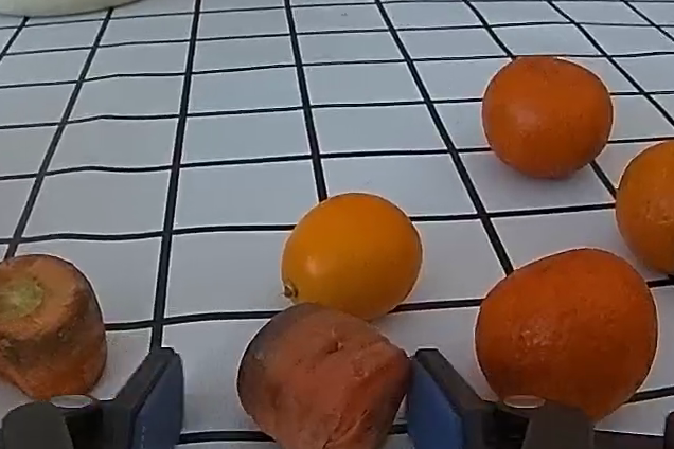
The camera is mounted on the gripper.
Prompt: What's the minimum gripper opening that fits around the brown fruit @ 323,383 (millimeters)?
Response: 31 millimeters

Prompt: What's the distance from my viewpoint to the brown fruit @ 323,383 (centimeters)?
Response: That's 13.8 centimeters.

